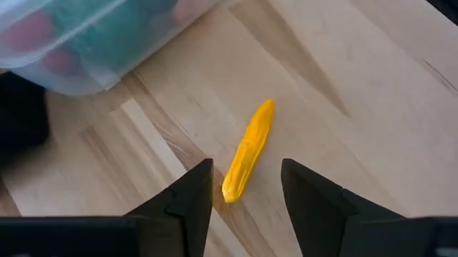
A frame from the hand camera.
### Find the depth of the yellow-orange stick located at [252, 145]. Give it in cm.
13.4 centimetres

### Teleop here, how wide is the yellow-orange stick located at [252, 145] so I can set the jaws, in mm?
13 millimetres

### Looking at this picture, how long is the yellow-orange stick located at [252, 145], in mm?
69 millimetres

